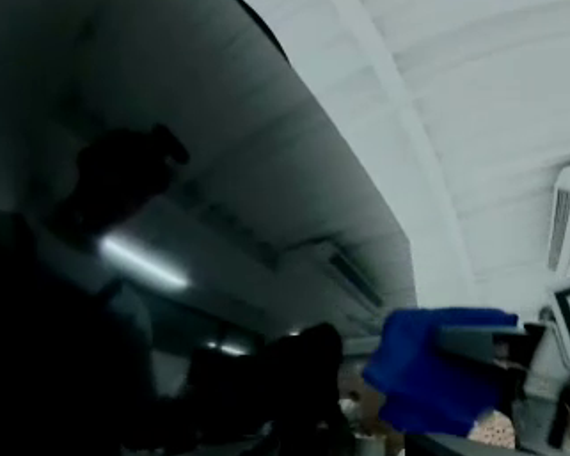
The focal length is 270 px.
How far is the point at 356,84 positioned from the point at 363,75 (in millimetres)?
68

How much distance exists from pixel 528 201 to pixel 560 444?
2.675m

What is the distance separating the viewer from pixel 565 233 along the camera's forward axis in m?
1.578

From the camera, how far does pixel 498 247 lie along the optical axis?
7.872 ft

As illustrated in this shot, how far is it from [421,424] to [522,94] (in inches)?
81.87

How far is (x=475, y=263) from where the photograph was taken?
2.674m

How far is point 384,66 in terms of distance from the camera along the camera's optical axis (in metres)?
1.296

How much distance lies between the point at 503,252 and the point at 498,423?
271.0cm

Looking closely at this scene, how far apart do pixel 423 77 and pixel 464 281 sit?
105.30 inches

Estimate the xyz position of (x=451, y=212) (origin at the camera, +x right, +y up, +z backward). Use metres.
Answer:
(1.315, 0.190, -1.936)

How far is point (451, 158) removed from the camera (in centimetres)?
181.7

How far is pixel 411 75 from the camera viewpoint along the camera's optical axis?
57.98 inches

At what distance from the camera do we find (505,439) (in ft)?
7.292

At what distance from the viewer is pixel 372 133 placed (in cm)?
181.3

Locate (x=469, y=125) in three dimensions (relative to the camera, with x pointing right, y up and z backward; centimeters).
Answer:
(119.5, 78.0, -159.3)

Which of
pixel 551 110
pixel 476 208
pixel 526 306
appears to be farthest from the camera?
pixel 526 306

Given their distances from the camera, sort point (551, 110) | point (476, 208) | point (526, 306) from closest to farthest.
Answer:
point (551, 110) < point (476, 208) < point (526, 306)

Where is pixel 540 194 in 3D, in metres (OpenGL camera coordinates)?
(2.185, 0.458, -1.777)

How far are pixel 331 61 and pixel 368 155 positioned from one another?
0.711 m

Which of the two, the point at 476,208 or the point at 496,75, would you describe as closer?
the point at 496,75

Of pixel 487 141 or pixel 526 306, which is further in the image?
pixel 526 306

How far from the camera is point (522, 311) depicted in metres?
3.364

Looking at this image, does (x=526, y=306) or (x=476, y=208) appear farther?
(x=526, y=306)
